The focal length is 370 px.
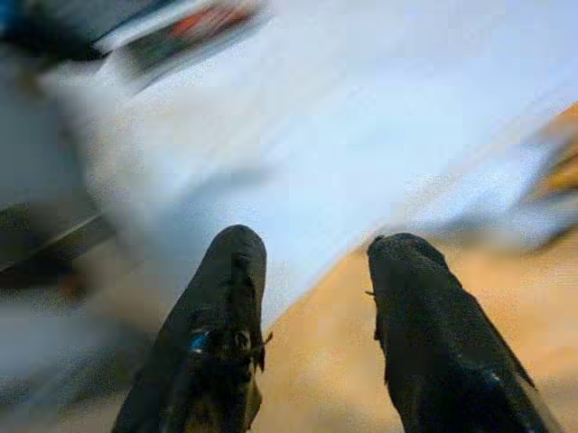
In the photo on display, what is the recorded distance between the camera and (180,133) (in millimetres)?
391

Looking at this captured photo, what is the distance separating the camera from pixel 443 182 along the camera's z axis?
0.258m

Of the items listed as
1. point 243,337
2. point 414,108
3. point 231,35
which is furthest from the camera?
point 231,35

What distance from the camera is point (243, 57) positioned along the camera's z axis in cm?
46.3

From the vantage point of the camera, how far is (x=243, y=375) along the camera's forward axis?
0.213ft

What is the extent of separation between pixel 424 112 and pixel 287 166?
12.5 cm

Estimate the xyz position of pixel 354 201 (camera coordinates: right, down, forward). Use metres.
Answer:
(0.046, -0.009, 0.267)

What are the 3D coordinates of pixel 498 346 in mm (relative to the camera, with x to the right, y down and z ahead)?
(35, 22, 62)

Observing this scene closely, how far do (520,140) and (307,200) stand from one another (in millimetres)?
161

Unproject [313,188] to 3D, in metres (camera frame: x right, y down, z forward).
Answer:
(0.018, -0.020, 0.285)

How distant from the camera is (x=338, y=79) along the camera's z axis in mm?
379

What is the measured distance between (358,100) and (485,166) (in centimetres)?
13.6

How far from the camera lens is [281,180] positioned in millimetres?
300

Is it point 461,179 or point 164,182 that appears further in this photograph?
point 164,182

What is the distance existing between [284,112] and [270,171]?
0.083 meters

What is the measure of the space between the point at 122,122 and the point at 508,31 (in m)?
0.432

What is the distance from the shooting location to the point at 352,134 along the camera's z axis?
0.315 m

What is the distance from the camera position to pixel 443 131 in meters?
0.291

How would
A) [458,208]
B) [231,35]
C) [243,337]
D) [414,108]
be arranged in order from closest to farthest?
[243,337] < [458,208] < [414,108] < [231,35]

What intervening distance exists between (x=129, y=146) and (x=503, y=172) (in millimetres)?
362

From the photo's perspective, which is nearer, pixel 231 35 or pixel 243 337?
pixel 243 337

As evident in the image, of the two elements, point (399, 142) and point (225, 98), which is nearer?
point (399, 142)

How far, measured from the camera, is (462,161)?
0.266 metres
